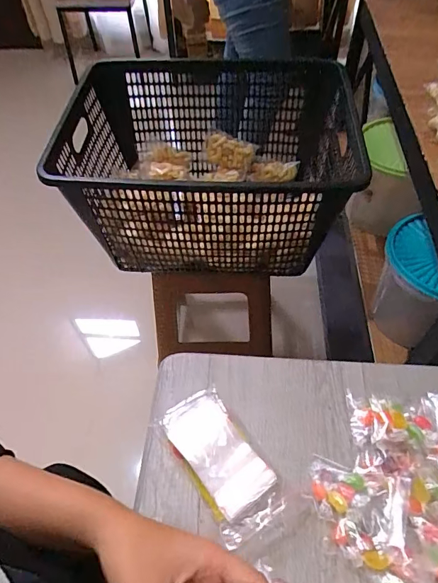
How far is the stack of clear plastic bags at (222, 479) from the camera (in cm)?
43.2
